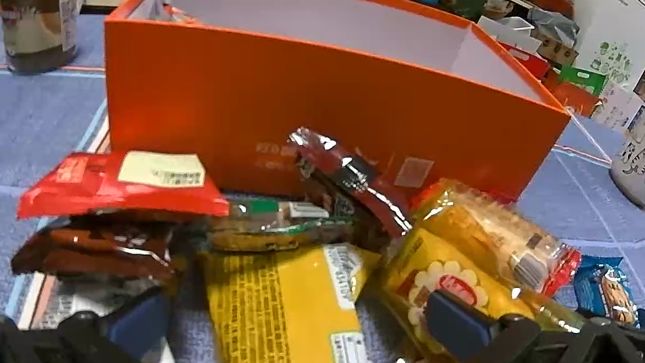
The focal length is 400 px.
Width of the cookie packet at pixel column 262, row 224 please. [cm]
2.1 cm
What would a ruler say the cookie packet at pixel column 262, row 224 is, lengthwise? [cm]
6.3 cm
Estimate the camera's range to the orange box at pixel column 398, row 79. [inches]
7.8 in
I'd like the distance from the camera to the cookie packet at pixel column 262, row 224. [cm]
16.5 cm
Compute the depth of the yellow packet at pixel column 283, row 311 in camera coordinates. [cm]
14.8 cm
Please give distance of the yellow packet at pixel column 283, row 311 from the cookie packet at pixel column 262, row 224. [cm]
3.8 cm
